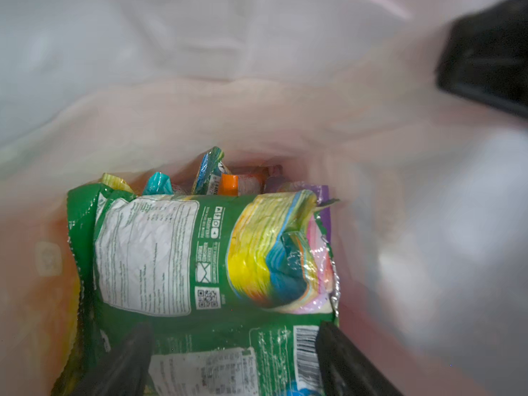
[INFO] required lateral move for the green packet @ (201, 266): Left.
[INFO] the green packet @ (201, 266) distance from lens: 14.2 cm.
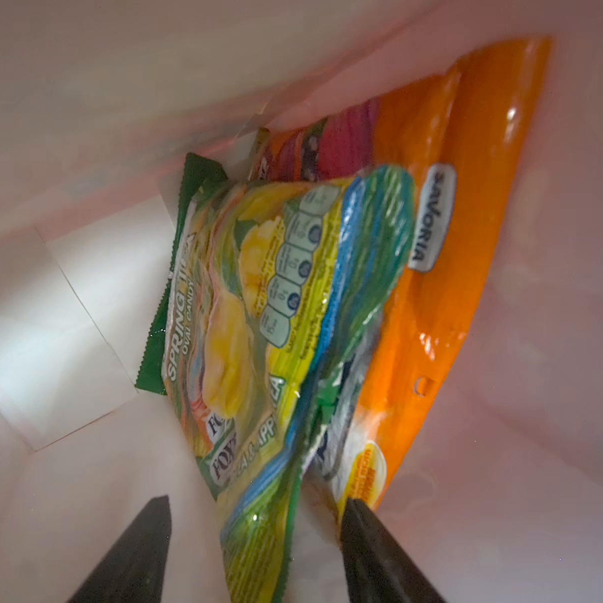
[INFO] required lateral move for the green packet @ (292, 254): Right.
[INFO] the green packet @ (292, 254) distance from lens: 8.8 cm.
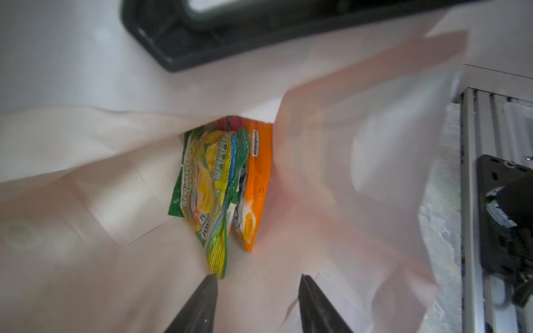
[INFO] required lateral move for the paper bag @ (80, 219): Left.
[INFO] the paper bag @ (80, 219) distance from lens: 20.8 cm.
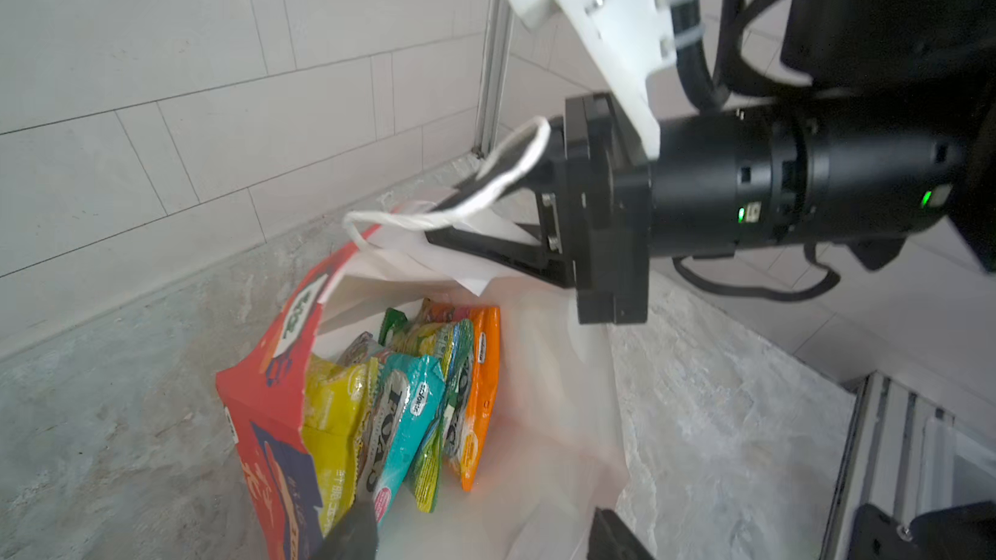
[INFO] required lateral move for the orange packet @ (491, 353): Right.
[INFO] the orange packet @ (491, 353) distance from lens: 32.3 cm.
